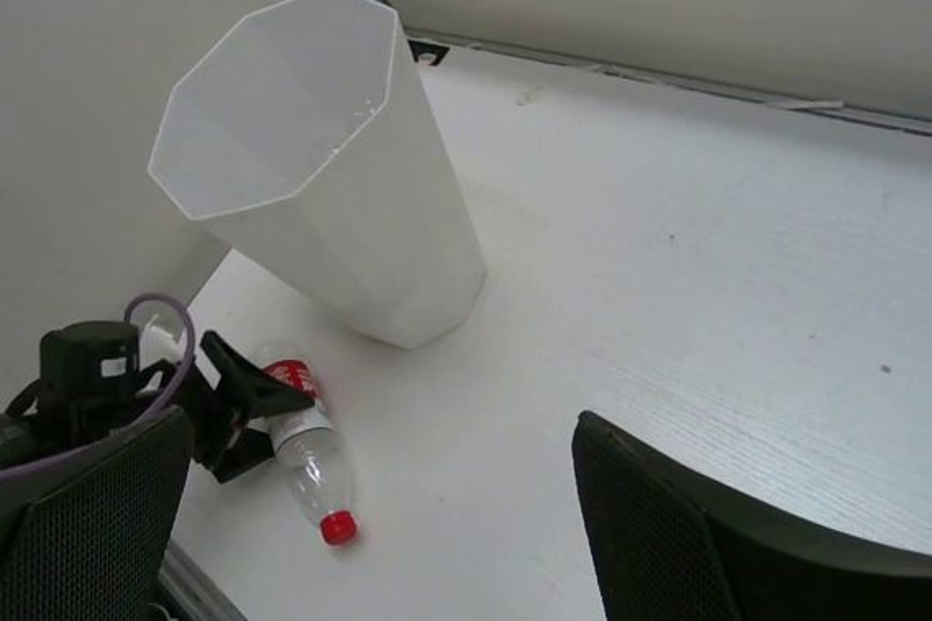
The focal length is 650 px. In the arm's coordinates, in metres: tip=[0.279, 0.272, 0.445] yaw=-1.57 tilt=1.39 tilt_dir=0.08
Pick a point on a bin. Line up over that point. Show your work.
Bin: at (373, 260)
Going straight down, the gripper lands at: (625, 611)
Offset right in the image ≈ -0.137 m
Offset up in the image ≈ 0.250 m
Image right, in the arm's axes = (cos(yaw), sin(yaw)) = (cos(-1.57), sin(-1.57)) = (0.001, -1.000)
Image up, in the arm's axes = (-sin(yaw), cos(yaw)) = (1.000, 0.001)
Move = offset right × image right + offset up × image up = -0.137 × (0.001, -1.000) + 0.250 × (1.000, 0.001) = (0.250, 0.137) m
New position = tip + move = (0.279, 0.272) + (0.250, 0.137) = (0.529, 0.409) m
Distance to move = √(0.250² + 0.137²) = 0.285 m
Already lined up (within 0.02 m)? 0.285 ≥ 0.02, so no
